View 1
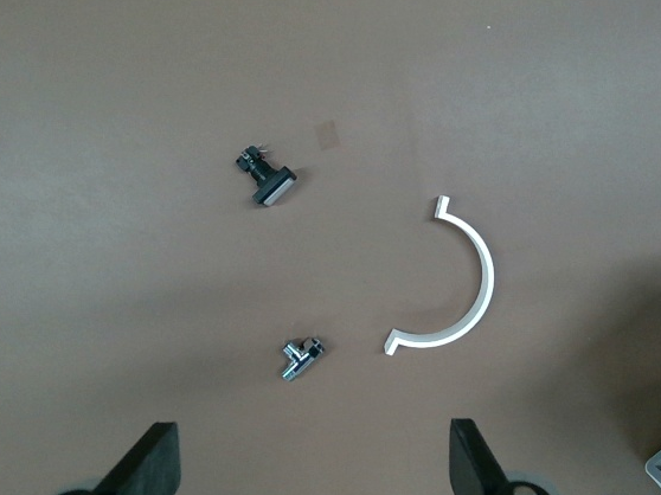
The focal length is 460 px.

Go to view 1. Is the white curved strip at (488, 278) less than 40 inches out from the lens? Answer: Yes
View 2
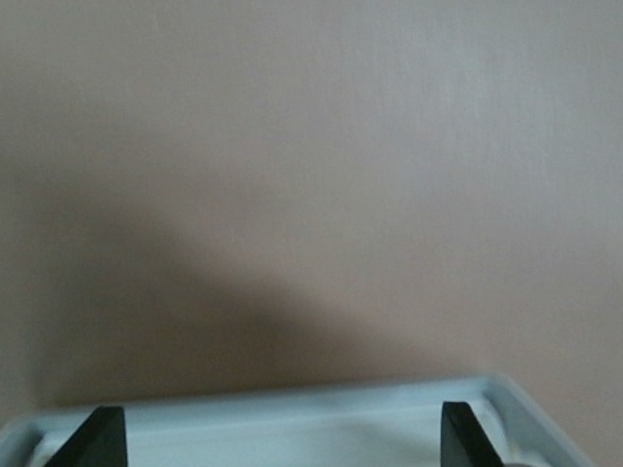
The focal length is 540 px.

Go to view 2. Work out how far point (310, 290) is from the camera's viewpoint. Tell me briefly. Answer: 12.3 inches.
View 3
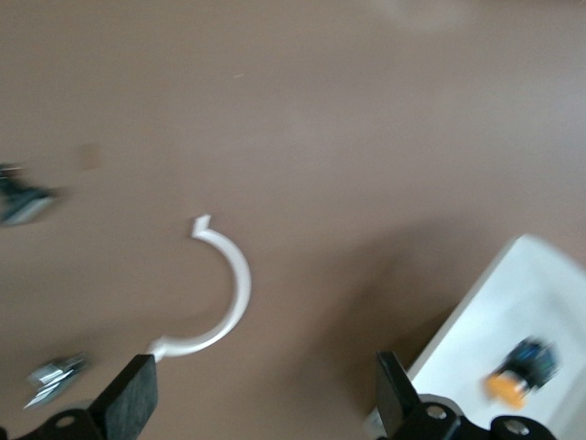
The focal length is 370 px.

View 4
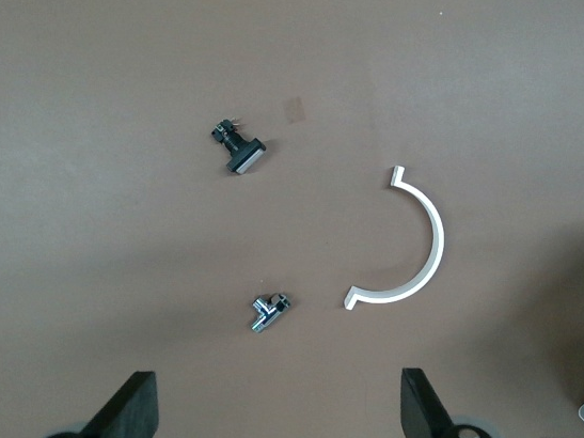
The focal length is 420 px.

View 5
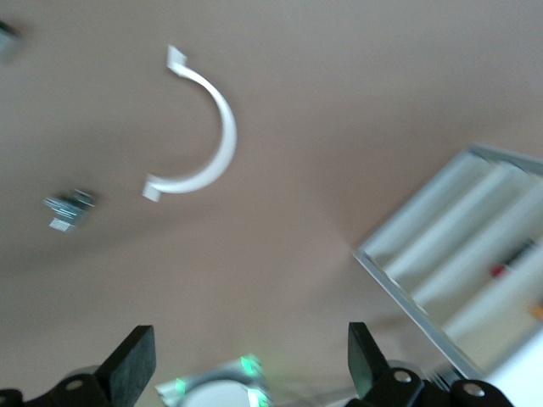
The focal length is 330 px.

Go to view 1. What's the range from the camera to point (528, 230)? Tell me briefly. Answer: Looks like 21.0 inches.
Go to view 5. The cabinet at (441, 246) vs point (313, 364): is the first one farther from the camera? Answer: No
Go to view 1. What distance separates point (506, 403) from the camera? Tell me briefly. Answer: Looks like 21.9 inches.
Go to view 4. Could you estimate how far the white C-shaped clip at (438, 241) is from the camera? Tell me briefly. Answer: Estimated at 20.7 inches.
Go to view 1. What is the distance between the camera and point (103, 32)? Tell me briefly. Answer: Depth: 20.6 inches.
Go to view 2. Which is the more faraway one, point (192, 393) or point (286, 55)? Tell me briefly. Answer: My answer is point (192, 393).
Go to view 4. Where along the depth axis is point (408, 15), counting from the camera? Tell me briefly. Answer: 19.9 inches or so.
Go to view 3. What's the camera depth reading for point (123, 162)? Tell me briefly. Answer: That's 18.0 inches.
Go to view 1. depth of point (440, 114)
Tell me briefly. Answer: Roughly 20.6 inches.
